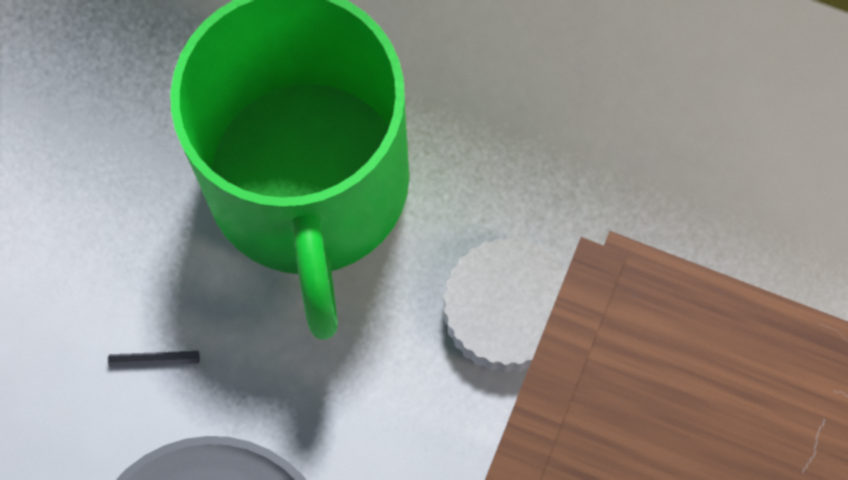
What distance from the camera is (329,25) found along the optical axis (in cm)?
61.4

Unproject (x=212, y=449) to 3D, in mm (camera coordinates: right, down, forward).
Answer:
(-76, 76, 614)

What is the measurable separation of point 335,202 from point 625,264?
250 mm

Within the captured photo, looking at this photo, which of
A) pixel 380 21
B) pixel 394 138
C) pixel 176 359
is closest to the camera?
pixel 394 138

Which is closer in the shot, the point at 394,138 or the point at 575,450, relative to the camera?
the point at 575,450

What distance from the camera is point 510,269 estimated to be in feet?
2.105

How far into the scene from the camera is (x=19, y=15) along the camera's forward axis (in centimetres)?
69.0

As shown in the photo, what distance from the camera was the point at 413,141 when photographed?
673mm

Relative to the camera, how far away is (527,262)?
2.107 feet

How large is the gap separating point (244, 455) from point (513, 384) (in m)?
0.106

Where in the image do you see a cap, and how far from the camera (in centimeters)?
(501, 302), 63.8 centimeters

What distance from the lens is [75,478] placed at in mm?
638

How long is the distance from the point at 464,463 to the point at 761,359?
31.2cm

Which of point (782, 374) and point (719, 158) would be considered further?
point (719, 158)

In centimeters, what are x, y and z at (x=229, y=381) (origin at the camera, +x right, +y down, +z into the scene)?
(-7.4, 5.4, 64.7)

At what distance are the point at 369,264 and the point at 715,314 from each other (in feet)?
1.084

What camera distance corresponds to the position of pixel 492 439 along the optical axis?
2.099ft

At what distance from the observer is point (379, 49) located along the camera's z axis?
0.597 meters
